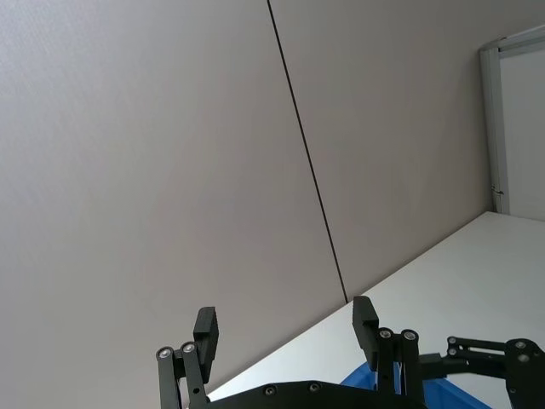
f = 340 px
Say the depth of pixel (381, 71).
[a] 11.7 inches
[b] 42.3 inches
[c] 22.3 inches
c
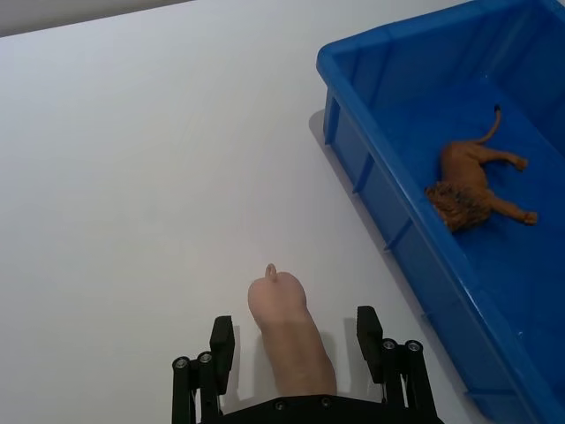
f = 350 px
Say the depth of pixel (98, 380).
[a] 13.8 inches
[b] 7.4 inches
b
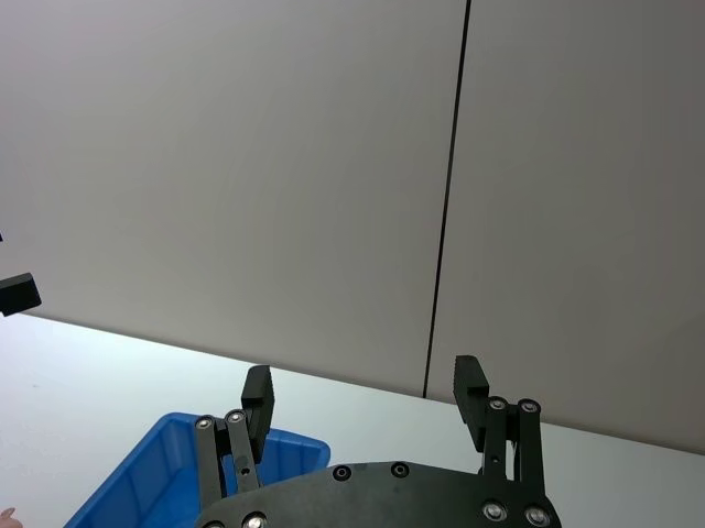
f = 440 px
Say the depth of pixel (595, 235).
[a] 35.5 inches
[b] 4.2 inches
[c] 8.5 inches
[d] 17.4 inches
d
